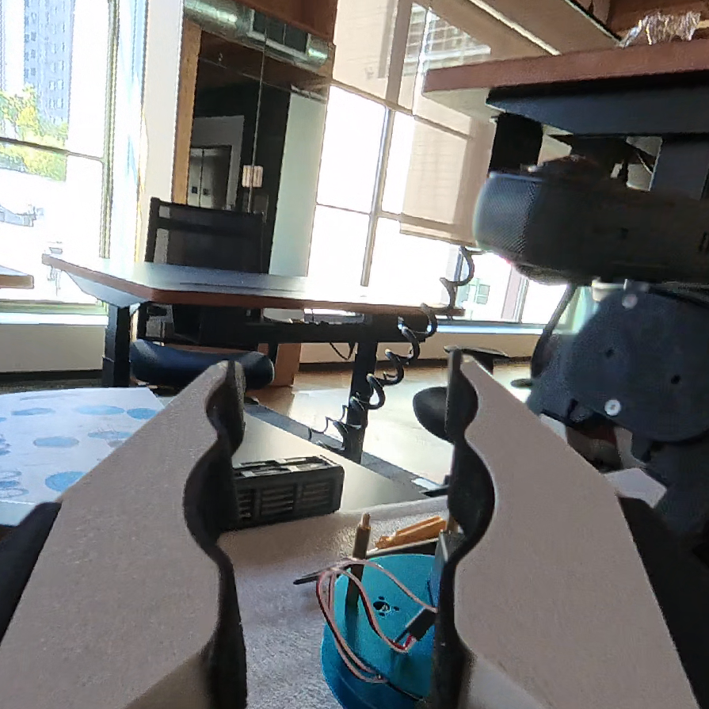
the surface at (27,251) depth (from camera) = 137 in
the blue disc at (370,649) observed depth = 10 in
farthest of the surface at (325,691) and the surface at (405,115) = the surface at (405,115)
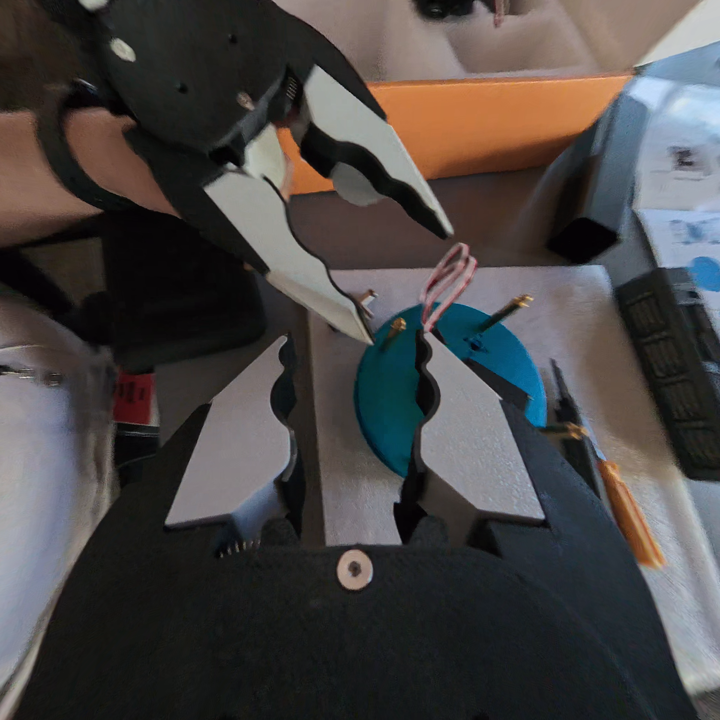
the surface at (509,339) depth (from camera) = 8 in
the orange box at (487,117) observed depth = 9 in
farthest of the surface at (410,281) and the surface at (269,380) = the surface at (410,281)
